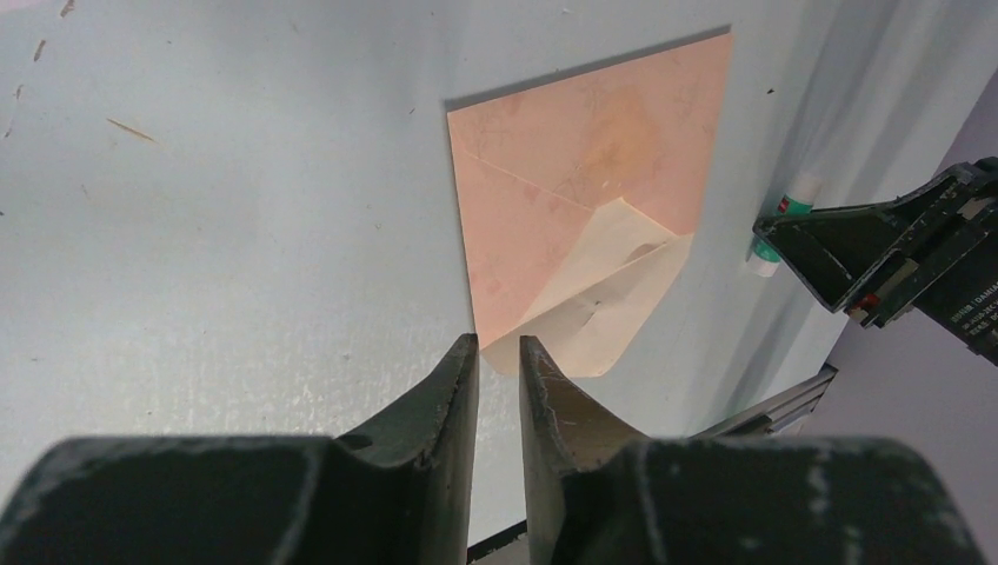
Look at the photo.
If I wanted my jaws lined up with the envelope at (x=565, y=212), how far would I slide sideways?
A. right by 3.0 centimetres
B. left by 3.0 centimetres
A.
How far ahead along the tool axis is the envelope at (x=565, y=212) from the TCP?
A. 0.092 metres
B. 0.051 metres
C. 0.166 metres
A.
